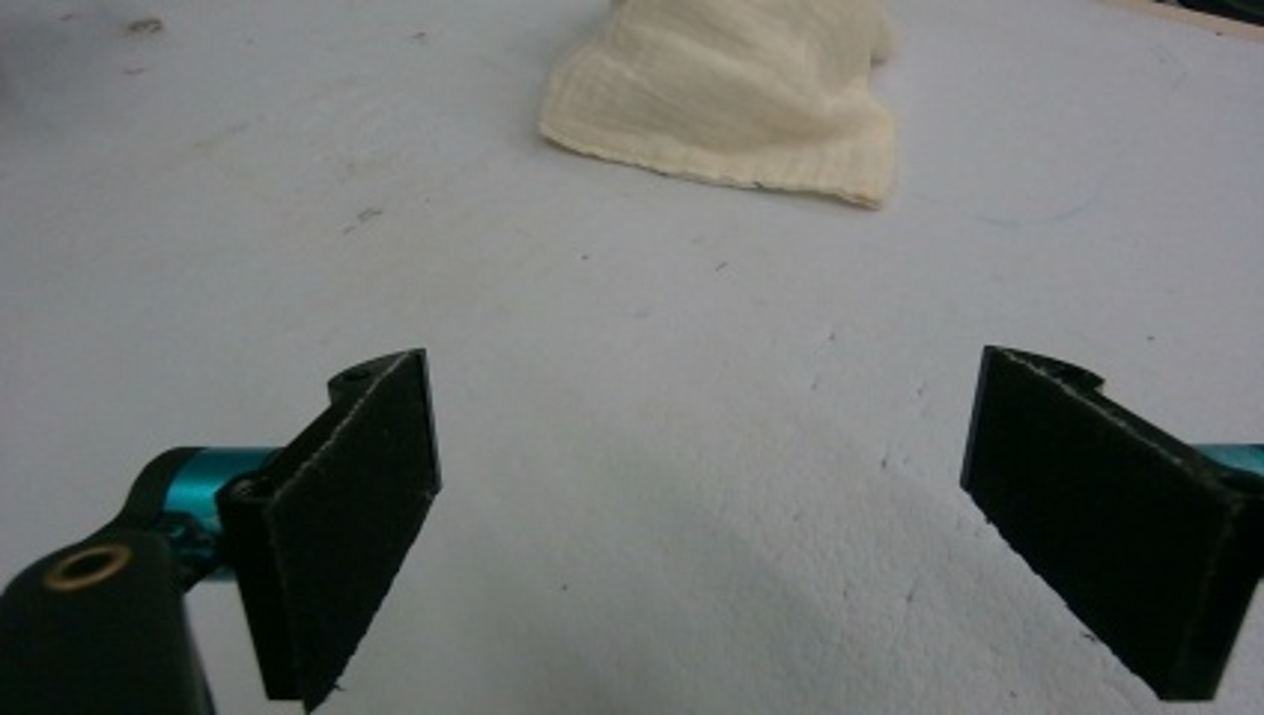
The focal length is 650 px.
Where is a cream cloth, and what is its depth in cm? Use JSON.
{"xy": [713, 90], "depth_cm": 22.6}
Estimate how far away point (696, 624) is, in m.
0.136
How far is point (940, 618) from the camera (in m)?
0.135
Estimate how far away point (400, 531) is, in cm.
8.6
